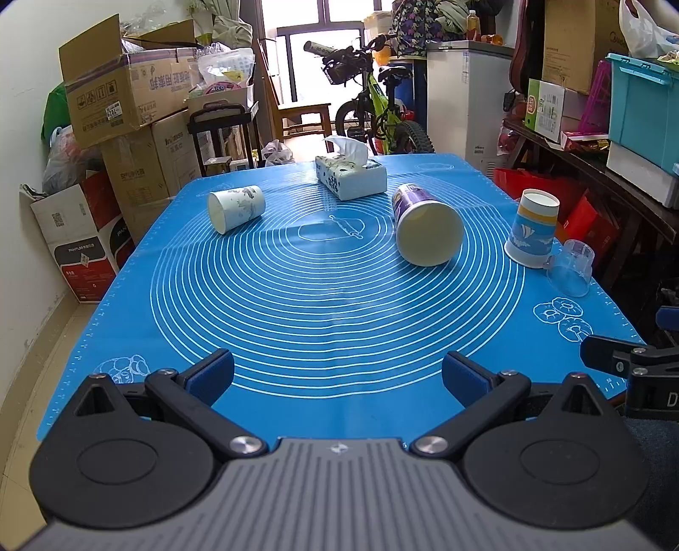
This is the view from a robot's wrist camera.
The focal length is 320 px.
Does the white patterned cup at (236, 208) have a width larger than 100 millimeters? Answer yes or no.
no
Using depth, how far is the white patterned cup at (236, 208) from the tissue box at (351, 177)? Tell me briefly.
My estimate is 192 millimeters.
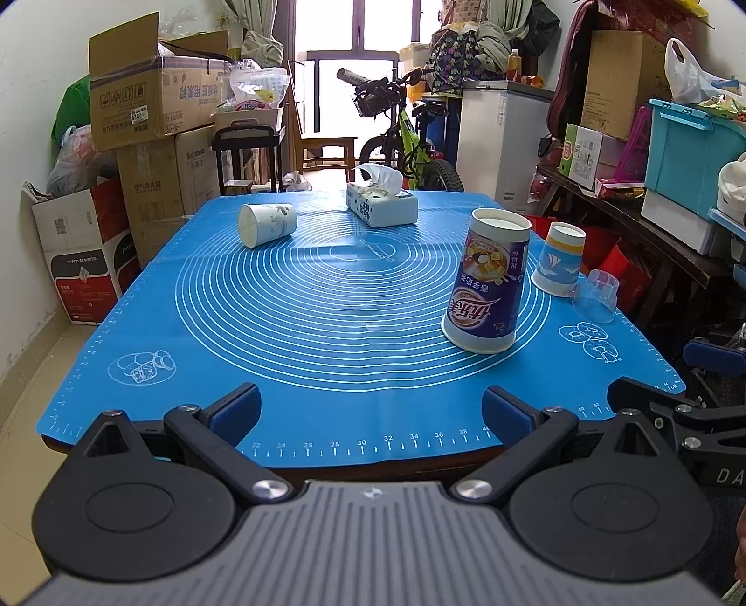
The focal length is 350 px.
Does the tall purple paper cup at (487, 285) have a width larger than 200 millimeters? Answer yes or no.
no
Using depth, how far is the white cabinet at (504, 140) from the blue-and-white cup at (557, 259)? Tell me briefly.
My estimate is 1247 millimeters.
